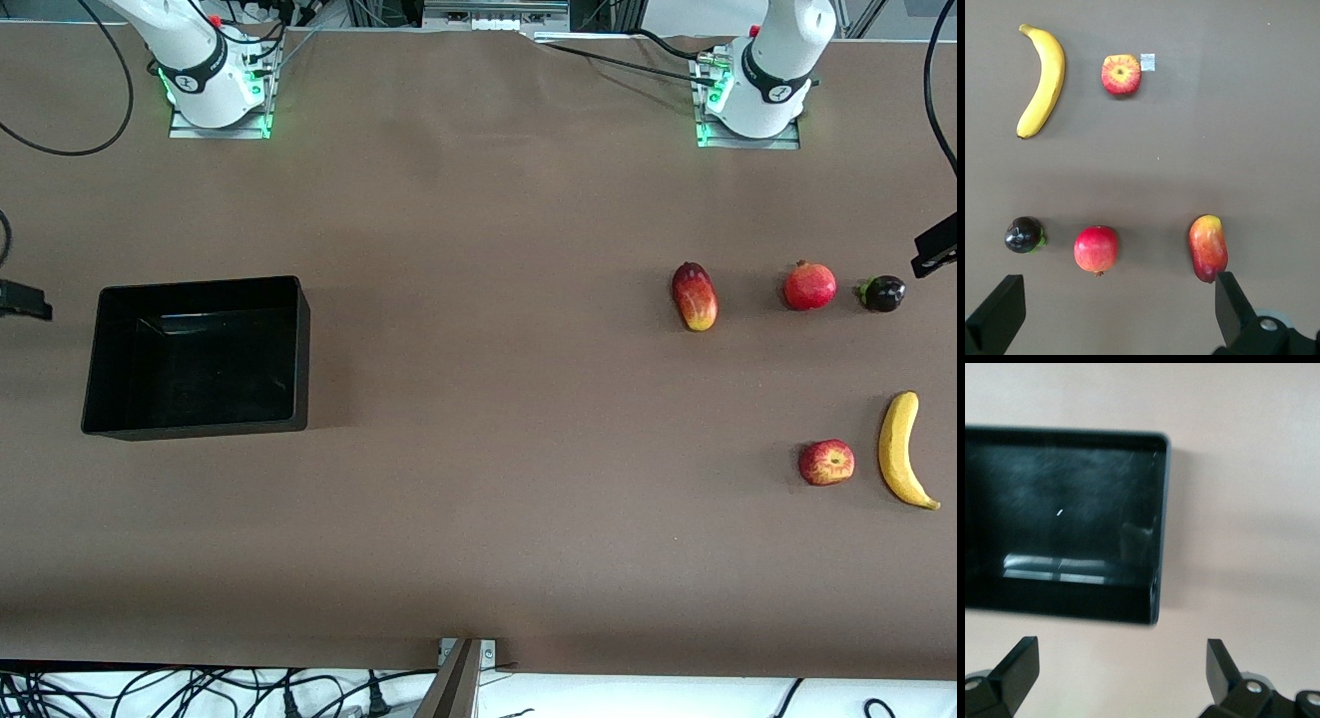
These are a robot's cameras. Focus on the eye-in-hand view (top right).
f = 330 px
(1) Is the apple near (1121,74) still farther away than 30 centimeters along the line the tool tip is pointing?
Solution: yes
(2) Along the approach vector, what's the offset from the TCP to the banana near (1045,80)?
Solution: 38.2 centimeters
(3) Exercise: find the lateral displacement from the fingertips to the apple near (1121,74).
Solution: 2.2 centimeters left
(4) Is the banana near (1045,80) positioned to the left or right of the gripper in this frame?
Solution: left
